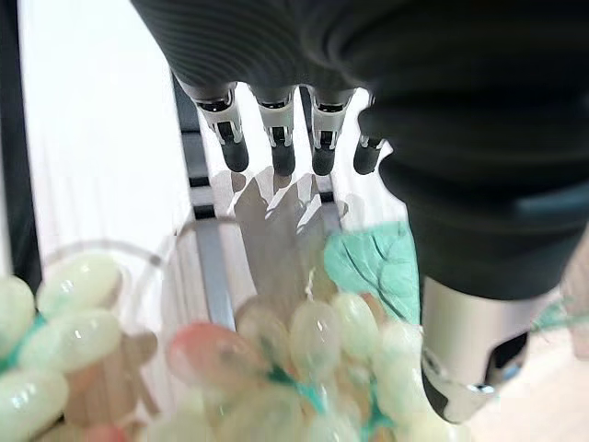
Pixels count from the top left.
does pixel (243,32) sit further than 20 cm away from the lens nope
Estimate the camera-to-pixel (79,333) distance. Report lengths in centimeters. The camera is 10.8 cm from pixel (79,333).
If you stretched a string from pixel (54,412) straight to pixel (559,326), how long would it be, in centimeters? I get 29.5 cm.
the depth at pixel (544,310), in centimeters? Depth: 20.8 cm.
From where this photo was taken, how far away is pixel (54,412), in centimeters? About 10.4 cm from the camera.
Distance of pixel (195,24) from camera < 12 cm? yep
